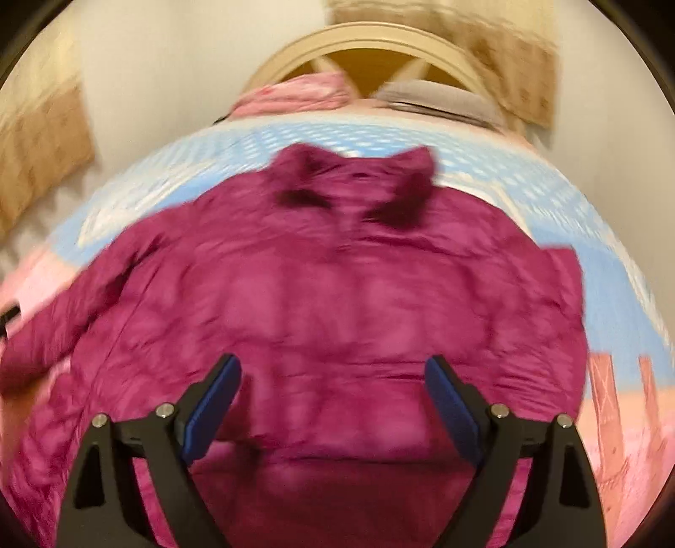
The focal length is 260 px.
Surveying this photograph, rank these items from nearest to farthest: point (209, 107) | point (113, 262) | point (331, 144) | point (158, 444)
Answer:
point (158, 444) → point (113, 262) → point (331, 144) → point (209, 107)

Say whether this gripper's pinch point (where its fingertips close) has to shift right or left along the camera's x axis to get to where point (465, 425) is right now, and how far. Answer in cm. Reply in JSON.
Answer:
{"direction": "right", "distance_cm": 4.3}

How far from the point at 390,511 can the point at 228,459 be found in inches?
3.43

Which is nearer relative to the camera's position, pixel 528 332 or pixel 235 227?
pixel 528 332

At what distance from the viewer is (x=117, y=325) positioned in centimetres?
16.2

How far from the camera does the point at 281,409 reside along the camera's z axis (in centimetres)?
13.1

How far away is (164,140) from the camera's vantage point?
1.374 m

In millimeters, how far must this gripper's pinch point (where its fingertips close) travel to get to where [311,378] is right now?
23

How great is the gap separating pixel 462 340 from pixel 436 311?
2.8 centimetres

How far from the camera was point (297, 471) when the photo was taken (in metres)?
0.108

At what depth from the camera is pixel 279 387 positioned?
0.138 metres

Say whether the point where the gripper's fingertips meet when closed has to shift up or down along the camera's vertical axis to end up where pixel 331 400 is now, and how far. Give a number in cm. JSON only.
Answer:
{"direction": "down", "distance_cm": 2.3}

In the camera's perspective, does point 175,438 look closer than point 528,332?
Yes

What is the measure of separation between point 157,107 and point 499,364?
2.171 m

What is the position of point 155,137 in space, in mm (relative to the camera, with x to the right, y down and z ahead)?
(-1257, -1090, 1286)

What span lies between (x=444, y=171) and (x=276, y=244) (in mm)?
346

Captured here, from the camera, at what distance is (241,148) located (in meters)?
0.552

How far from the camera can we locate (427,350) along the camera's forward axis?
0.151 meters

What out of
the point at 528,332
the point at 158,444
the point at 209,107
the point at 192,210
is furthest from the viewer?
the point at 209,107

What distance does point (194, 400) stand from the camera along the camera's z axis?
2.96 inches

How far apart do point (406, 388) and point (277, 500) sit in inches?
3.65

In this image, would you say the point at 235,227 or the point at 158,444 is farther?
the point at 235,227

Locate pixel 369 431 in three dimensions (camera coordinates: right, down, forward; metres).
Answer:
(0.019, 0.073, 0.121)

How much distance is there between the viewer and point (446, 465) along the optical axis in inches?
4.07

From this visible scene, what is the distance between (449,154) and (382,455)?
583 mm

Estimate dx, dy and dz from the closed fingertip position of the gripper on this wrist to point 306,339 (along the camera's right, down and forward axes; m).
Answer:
(-0.017, -0.007, 0.030)

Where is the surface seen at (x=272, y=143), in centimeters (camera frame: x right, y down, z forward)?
(-14.6, -36.2, 55.3)
